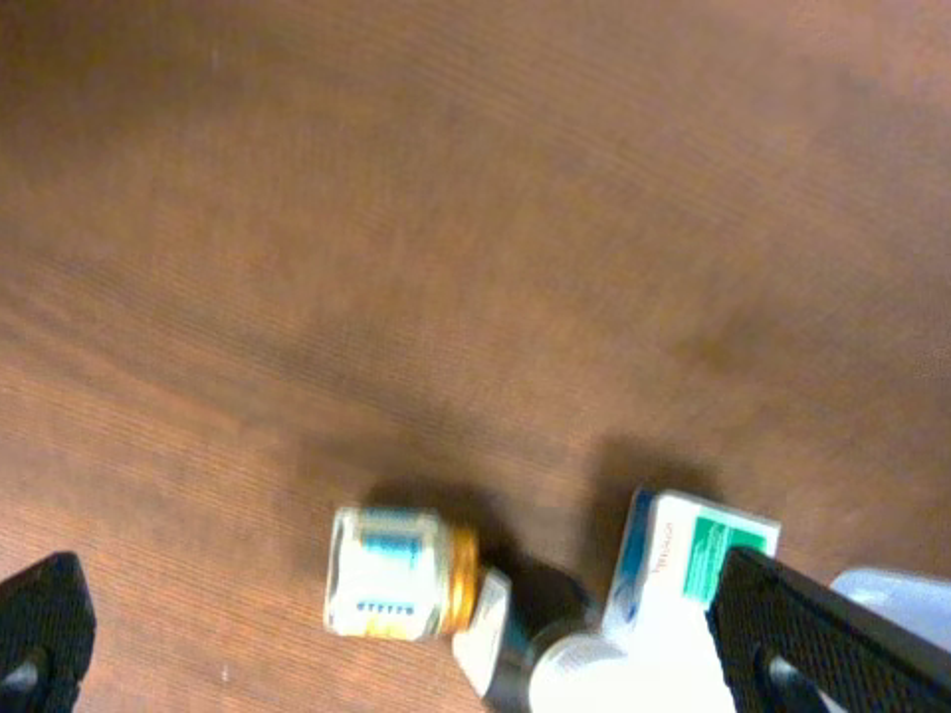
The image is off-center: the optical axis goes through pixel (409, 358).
Q: Give three numbers, x, y, z, in centimeters: the position of the green label relative to the camera, with axes x right, y forward, z up.
A: (11.9, 24.7, -6.9)
